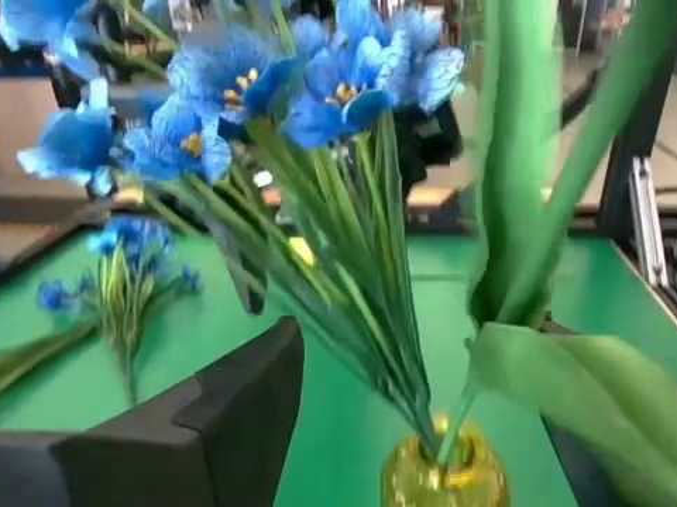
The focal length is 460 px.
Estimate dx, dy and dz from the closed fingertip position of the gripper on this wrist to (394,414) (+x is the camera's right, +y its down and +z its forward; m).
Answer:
(0.023, 0.101, 0.230)

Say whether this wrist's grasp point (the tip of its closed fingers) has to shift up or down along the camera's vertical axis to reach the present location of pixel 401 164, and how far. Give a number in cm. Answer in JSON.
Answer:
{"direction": "up", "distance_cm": 6.9}

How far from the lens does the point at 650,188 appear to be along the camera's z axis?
50.3 centimetres

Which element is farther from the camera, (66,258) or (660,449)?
(66,258)

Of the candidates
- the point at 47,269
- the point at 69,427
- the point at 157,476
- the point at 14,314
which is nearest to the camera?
the point at 157,476

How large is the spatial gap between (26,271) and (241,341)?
0.325 m

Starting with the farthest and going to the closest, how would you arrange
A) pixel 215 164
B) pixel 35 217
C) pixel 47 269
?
pixel 35 217
pixel 47 269
pixel 215 164

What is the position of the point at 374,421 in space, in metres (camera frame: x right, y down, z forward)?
(0.027, 0.124, 0.334)

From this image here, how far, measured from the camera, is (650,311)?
1.395 ft

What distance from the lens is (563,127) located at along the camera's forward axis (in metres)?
0.509

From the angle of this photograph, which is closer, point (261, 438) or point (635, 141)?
point (261, 438)

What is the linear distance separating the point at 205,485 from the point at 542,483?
0.288 meters

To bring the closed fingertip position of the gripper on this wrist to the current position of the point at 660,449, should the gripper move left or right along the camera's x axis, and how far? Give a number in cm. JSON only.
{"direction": "right", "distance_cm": 2.5}

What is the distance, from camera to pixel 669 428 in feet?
0.189

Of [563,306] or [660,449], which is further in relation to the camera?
[563,306]

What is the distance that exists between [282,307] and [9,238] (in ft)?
9.503

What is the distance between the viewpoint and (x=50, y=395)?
1.266 ft

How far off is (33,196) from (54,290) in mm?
3383

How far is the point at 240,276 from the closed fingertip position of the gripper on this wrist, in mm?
169

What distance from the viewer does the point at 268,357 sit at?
8.4 centimetres

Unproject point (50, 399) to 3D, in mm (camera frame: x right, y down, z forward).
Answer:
(-230, 117, 381)

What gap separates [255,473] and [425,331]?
1.189ft

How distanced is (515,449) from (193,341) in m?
0.292

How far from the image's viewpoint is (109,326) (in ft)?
1.442

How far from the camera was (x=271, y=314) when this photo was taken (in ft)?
1.529

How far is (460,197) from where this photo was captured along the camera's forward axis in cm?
57.7

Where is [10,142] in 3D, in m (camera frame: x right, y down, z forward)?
(-2.471, -0.838, 3.644)
